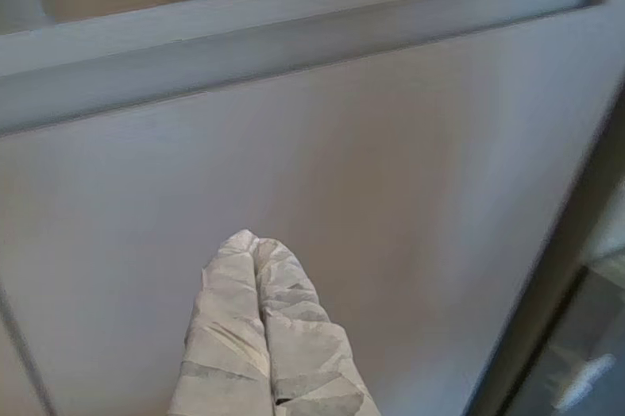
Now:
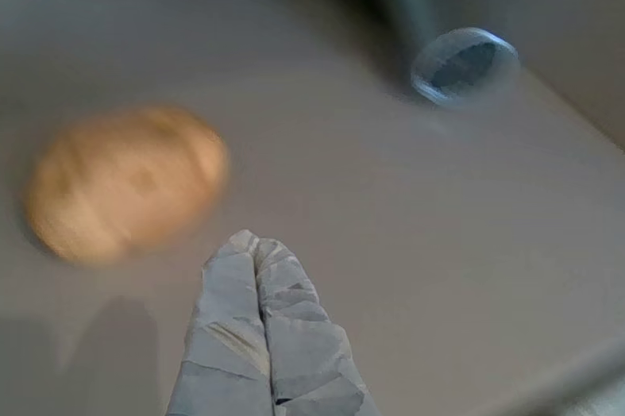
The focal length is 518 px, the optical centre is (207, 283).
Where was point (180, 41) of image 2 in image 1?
out of view
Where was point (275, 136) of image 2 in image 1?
out of view
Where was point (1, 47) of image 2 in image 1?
out of view
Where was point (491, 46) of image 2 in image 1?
out of view
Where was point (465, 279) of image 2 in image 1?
out of view
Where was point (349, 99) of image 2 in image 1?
out of view
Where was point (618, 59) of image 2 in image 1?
out of view
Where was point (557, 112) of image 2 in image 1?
out of view
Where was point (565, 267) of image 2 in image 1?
out of view
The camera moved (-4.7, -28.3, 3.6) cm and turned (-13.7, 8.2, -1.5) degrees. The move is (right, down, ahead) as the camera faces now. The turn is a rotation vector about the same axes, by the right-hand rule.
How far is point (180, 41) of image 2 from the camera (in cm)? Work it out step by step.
Same point in image 1: out of view, so can't triangulate
Depth ≈ 39.4 cm
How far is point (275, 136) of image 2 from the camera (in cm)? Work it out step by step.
Same point in image 1: out of view, so can't triangulate
Depth ≈ 34.1 cm
